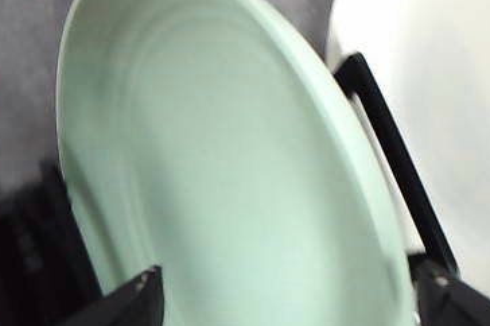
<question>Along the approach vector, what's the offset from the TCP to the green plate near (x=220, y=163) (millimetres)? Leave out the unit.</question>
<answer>96</answer>
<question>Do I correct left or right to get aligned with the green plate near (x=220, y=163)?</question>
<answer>left</answer>
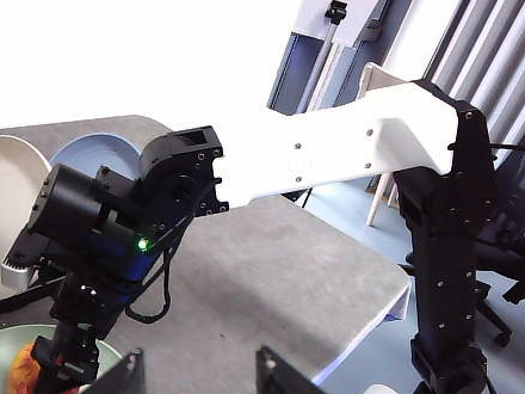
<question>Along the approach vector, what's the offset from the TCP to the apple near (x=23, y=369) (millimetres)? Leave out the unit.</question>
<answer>340</answer>
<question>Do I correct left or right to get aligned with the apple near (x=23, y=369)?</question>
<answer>left</answer>
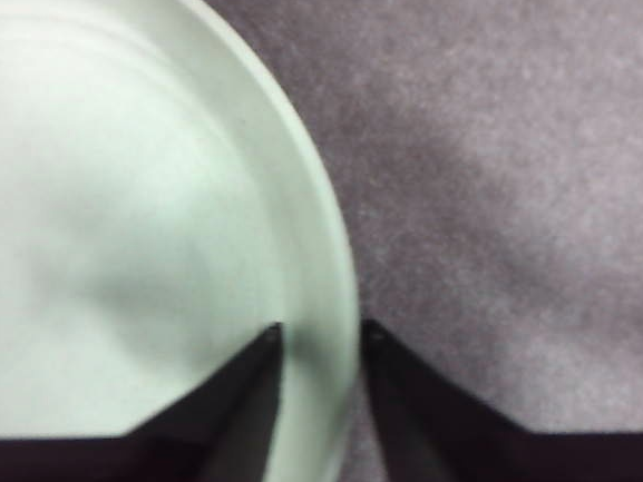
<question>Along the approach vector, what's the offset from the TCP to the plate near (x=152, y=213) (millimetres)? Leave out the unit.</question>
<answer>32</answer>
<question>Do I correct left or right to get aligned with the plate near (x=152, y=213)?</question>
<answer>left</answer>
